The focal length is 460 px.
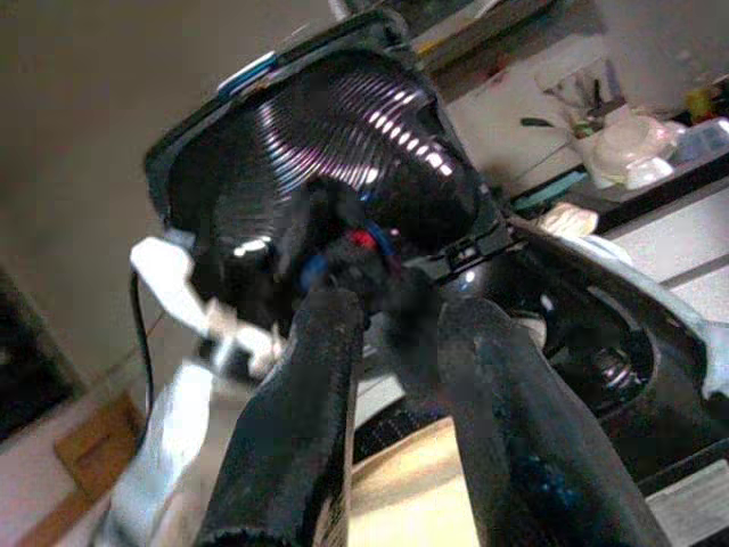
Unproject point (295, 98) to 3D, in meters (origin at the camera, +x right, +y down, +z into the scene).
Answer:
(-0.098, -0.248, 0.668)

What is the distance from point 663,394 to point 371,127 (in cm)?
46.5

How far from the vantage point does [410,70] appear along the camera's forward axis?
0.622m

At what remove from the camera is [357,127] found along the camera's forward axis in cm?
62.8

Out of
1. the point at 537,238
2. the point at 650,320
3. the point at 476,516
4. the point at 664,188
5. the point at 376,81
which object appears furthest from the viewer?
the point at 664,188

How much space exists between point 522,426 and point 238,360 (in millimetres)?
216

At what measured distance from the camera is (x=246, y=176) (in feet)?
2.200

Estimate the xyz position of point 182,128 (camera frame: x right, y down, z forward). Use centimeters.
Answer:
(-28.1, -21.9, 71.4)

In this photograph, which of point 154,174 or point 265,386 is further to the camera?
point 154,174

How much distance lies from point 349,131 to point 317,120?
5.4cm

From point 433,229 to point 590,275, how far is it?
282 millimetres

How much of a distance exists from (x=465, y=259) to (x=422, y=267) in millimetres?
64

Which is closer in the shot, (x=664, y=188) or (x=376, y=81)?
(x=376, y=81)

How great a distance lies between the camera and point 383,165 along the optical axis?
0.625 m

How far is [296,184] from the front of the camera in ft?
2.123

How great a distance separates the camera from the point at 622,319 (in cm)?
35.0

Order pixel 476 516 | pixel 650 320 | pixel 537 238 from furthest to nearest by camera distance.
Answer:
pixel 537 238
pixel 650 320
pixel 476 516

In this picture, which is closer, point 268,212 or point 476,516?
point 476,516

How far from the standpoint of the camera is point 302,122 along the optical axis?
0.659m

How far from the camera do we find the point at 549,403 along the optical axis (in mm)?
64

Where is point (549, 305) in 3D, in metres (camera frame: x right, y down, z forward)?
(0.197, 0.039, 0.484)

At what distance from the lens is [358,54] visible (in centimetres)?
63.3

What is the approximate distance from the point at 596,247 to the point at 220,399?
37.3 cm
